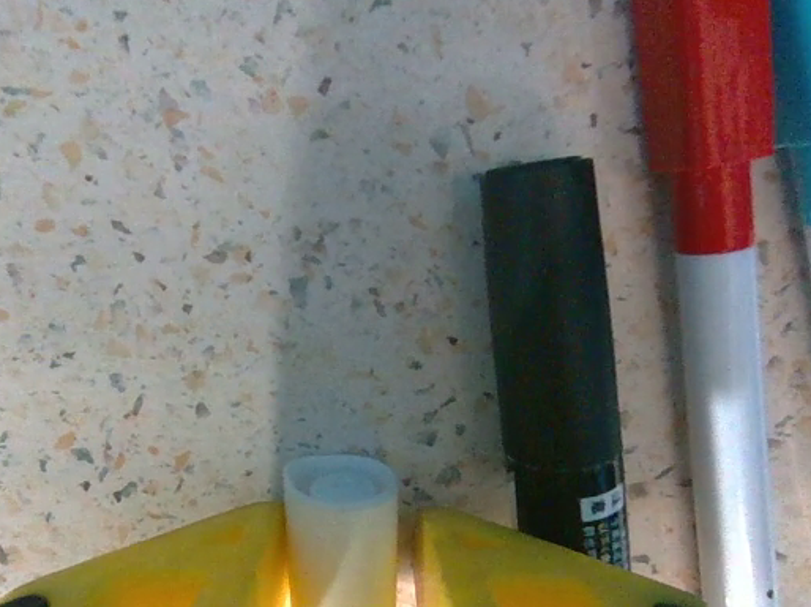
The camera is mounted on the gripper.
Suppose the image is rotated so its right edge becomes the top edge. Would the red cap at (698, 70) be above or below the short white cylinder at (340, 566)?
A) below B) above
B)
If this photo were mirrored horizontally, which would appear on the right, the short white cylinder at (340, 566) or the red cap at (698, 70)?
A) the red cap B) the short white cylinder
B)
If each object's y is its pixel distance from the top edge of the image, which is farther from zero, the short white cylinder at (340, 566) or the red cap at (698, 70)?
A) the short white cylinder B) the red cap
A)
